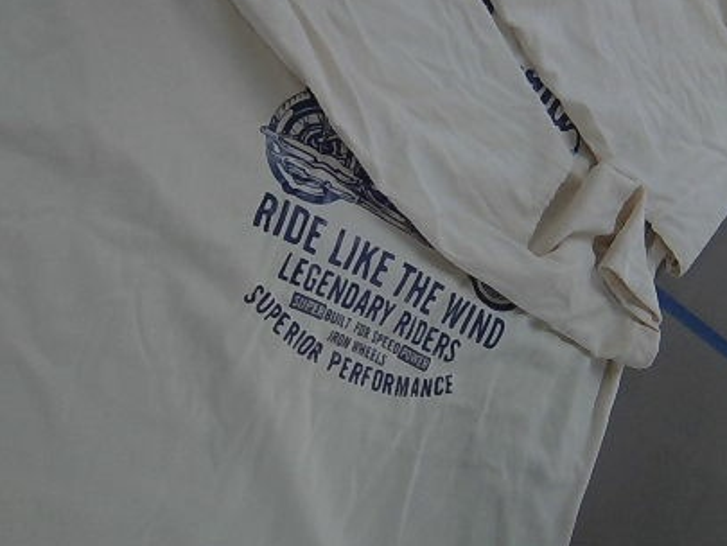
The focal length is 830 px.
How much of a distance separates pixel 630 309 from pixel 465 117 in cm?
16.3

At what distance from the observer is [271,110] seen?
362 mm

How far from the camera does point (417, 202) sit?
0.40 meters

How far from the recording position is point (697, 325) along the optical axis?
552 millimetres

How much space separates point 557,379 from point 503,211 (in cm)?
10.6

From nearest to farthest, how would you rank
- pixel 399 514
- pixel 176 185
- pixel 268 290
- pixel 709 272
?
pixel 176 185 → pixel 268 290 → pixel 399 514 → pixel 709 272

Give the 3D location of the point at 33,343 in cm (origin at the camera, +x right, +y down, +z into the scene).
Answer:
(-12.3, 2.6, 31.4)

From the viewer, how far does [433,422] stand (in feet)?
1.40

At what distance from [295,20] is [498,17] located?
131mm

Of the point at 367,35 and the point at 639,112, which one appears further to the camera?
the point at 639,112

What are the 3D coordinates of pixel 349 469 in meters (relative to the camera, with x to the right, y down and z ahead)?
(-0.007, 0.093, 0.398)

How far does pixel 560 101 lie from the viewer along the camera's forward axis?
1.517 ft

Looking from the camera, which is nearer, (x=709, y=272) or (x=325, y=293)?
(x=325, y=293)

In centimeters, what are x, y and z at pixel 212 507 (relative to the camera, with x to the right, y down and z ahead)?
(-6.4, 10.0, 35.9)

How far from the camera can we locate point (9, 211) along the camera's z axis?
30.6cm

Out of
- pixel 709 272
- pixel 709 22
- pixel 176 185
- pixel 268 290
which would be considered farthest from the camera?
pixel 709 272

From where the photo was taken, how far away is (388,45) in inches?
15.50

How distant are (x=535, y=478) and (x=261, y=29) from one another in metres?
0.29

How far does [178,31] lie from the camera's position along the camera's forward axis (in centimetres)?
33.7

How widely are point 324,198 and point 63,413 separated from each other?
143 millimetres

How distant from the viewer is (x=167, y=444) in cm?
34.6

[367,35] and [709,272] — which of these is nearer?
[367,35]

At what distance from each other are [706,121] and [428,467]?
0.29 metres
